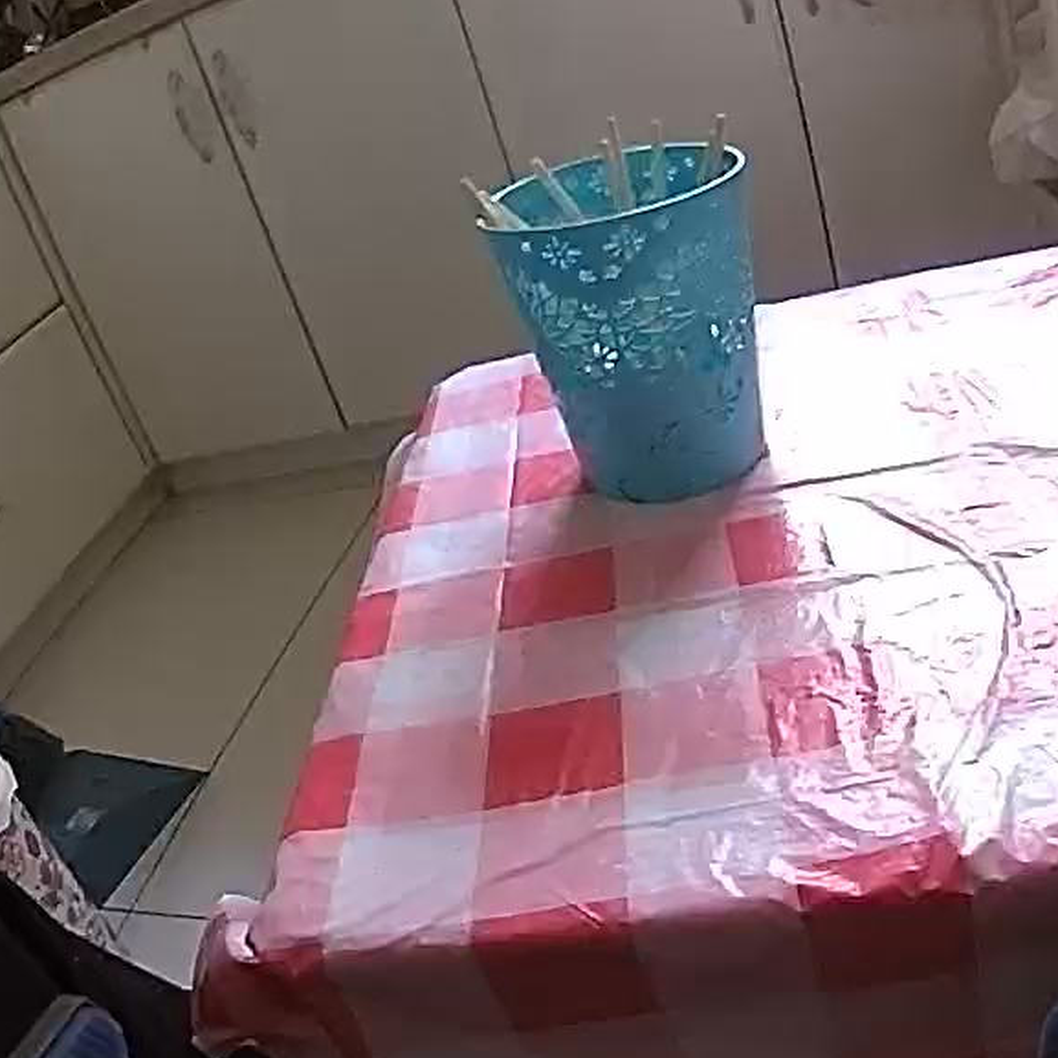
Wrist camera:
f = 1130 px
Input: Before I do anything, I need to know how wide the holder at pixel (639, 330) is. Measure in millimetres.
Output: It measures about 110 millimetres.
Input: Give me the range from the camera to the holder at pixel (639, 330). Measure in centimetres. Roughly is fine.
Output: About 51 centimetres from the camera.
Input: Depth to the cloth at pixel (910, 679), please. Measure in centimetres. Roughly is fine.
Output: The cloth at pixel (910, 679) sits about 43 centimetres away.
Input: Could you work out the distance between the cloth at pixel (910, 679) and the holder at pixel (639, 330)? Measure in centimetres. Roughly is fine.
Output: Just about 21 centimetres.
